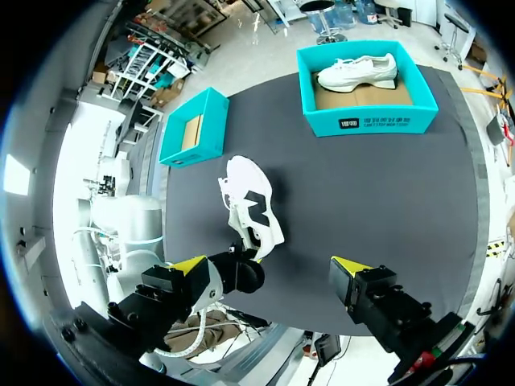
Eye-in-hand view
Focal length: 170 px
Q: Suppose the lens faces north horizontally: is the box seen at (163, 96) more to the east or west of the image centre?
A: west
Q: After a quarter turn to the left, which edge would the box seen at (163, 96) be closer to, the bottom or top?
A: bottom
